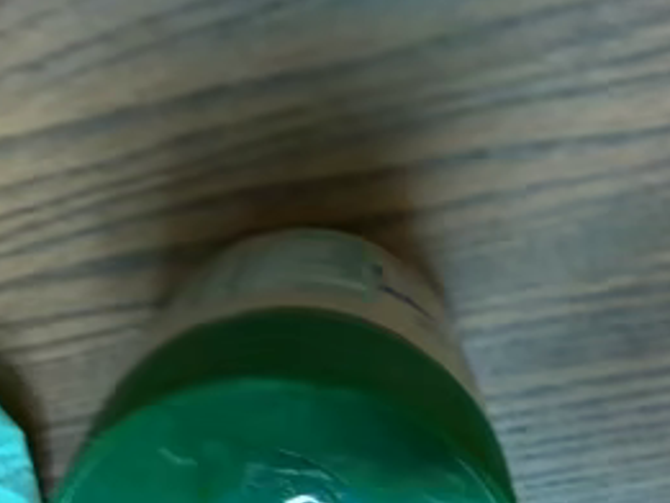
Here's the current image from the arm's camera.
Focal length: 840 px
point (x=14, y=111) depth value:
174 mm
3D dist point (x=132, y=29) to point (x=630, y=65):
100 mm
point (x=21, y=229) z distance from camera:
180 mm
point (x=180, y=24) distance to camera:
170 mm
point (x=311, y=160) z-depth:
175 mm
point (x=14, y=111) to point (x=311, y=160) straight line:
64 mm
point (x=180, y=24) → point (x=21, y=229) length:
57 mm
